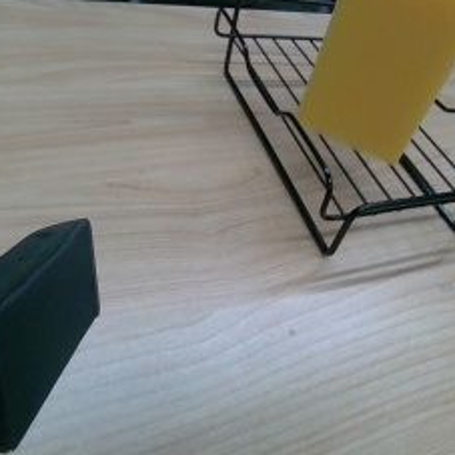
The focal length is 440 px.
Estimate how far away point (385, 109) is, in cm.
24.5
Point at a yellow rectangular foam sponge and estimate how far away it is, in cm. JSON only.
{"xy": [409, 17], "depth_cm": 21.2}
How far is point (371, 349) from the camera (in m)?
0.222
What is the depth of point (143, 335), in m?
0.200
